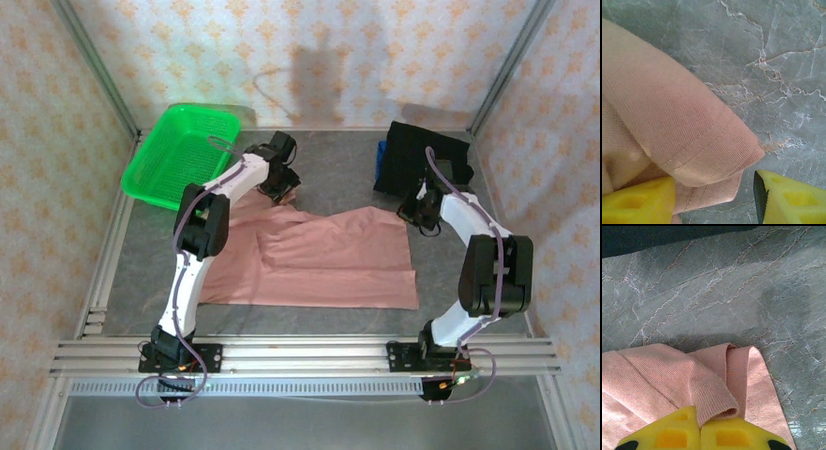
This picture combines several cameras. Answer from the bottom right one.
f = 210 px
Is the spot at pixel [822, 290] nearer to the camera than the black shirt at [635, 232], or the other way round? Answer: Looks like the black shirt at [635, 232].
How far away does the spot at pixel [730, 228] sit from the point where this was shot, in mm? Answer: Close to 93 mm.
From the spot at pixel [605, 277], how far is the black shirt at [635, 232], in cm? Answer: Best guess: 9.5 cm.
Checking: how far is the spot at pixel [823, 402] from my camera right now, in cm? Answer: It's roughly 13.8 cm from the lens.
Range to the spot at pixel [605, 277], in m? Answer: The spot at pixel [605, 277] sits about 0.171 m away.
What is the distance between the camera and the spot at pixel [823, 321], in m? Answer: Approximately 0.130 m.
